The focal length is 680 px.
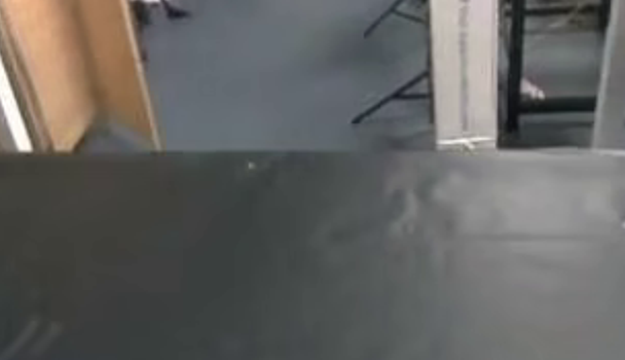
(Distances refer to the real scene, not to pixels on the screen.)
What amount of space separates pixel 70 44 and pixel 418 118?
1227 millimetres

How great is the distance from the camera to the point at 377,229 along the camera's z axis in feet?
1.518

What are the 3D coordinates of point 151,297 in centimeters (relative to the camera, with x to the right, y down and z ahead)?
(-10.2, 7.5, 42.6)

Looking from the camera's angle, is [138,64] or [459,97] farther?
[138,64]

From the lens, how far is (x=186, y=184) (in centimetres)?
54.8

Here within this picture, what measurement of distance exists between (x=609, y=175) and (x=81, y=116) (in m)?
2.191

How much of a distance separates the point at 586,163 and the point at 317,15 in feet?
11.037

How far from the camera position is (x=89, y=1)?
2.298m

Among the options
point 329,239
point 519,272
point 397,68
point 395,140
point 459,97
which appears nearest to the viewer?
point 519,272

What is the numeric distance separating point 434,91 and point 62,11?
154.1 centimetres

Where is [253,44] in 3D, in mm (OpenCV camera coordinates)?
(-290, -666, 3460)

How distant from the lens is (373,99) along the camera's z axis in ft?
8.743

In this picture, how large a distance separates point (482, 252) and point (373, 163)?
0.143m

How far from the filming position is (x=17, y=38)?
6.689 feet

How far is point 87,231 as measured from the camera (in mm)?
502

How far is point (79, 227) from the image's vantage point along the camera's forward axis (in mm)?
510

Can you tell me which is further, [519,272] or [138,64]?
[138,64]

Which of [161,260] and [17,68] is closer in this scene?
[161,260]

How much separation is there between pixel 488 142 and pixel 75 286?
97.7 centimetres

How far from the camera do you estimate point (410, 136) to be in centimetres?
234.2

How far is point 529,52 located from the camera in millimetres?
2945

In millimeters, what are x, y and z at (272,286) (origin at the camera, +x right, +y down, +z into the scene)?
(-25, 67, 421)

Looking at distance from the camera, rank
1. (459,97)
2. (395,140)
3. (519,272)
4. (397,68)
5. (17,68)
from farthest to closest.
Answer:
(397,68)
(395,140)
(17,68)
(459,97)
(519,272)
